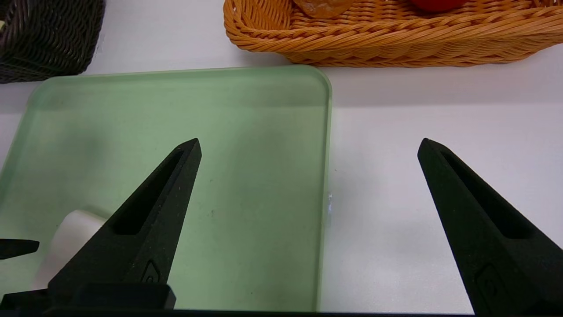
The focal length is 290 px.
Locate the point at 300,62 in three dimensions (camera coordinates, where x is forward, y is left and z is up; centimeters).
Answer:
(30.2, -1.8, 10.5)

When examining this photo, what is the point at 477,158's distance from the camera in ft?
0.819

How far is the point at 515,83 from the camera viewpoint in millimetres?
265

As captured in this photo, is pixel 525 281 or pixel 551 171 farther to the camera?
pixel 551 171

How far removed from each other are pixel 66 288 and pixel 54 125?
389mm

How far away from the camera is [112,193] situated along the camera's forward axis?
0.309 m

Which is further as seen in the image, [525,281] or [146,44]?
[146,44]

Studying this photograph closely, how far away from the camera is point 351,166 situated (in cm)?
27.0

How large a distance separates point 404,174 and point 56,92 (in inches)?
17.22

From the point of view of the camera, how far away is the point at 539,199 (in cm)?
22.9

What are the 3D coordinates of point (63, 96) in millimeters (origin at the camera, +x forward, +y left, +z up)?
(370, 288, 86)

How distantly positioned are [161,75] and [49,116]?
0.529ft

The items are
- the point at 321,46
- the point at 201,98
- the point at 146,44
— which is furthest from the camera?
the point at 146,44

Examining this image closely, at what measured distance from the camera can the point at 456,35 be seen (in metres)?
0.197

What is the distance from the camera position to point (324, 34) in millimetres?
218

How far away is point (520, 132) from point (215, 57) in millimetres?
320

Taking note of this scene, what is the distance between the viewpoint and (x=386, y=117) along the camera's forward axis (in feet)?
0.917

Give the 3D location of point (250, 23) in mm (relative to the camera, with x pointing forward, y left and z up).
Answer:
(252, 29, 122)

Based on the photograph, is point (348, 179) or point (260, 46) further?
point (348, 179)

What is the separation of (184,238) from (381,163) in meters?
0.200

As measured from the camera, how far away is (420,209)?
24.5 cm

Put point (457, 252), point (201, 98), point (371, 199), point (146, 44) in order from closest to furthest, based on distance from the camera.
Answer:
point (457, 252)
point (371, 199)
point (201, 98)
point (146, 44)

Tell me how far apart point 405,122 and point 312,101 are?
9.4 cm
